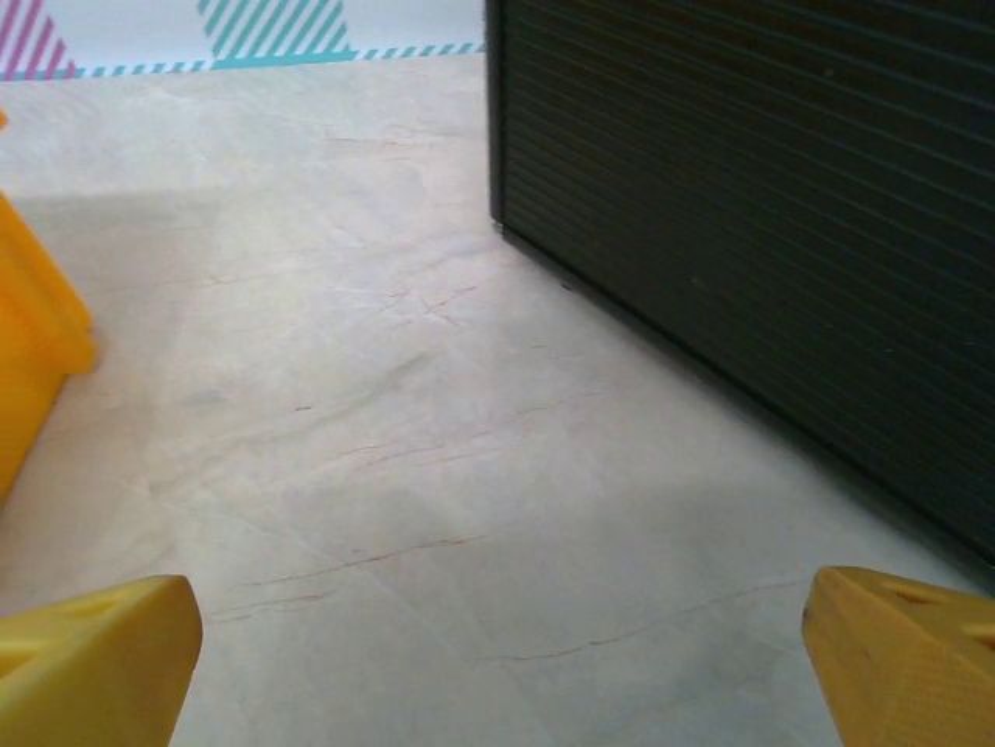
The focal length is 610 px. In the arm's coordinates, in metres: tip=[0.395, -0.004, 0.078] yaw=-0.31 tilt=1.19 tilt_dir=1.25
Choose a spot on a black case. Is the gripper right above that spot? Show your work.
Black case: pixel (747, 235)
Where the gripper would land: (499, 714)
Error right in the image ≈ 0.061 m
Error up in the image ≈ 0.088 m
Image right, in the arm's axes = (cos(yaw), sin(yaw)) = (cos(-0.31), sin(-0.31)) = (0.952, -0.305)
Image up, in the arm's axes = (-sin(yaw), cos(yaw)) = (0.305, 0.952)
Move = error right × image right + error up × image up = 0.061 × (0.952, -0.305) + 0.088 × (0.305, 0.952) = (0.085, 0.065) m
New position = tip + move = (0.395, -0.004) + (0.085, 0.065) = (0.480, 0.061) m
Length of the move = √(0.085² + 0.065²) = 0.107 m
Lined up (within 0.02 m)? 0.107 ≥ 0.02, so no
